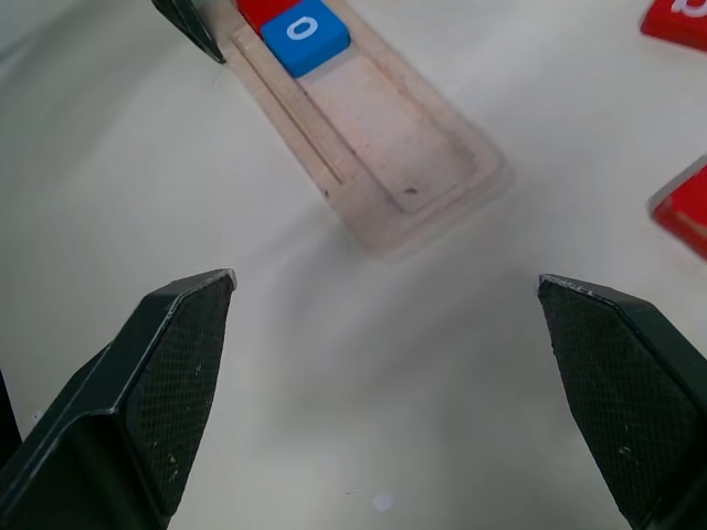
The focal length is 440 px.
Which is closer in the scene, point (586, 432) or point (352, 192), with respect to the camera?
point (586, 432)

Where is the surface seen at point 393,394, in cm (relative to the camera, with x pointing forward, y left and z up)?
(13.1, -1.4, -3.9)

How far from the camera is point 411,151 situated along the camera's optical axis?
0.163 meters

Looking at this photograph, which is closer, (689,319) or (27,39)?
(689,319)

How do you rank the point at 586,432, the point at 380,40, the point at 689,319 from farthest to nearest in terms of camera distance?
1. the point at 380,40
2. the point at 689,319
3. the point at 586,432

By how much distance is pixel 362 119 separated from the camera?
0.174m

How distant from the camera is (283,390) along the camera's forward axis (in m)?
0.140

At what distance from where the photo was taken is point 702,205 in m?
0.126

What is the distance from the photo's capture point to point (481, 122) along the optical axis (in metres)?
0.160

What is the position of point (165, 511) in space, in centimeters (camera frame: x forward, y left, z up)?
(6.6, 2.8, -3.8)

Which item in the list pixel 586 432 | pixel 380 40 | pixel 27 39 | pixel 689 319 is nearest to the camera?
pixel 586 432

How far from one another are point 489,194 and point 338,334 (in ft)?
0.229

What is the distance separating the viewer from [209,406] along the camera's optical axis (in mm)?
86

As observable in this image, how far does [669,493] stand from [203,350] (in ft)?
0.255

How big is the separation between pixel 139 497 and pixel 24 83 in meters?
0.273

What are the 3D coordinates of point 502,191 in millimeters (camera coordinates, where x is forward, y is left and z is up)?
(148, -52, 25)

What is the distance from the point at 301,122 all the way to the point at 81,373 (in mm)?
146

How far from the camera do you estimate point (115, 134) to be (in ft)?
0.693

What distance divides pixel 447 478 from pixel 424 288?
56mm

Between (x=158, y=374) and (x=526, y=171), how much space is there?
13.1 centimetres

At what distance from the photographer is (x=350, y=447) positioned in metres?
0.129

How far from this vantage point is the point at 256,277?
16.2cm

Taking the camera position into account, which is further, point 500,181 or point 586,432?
point 500,181
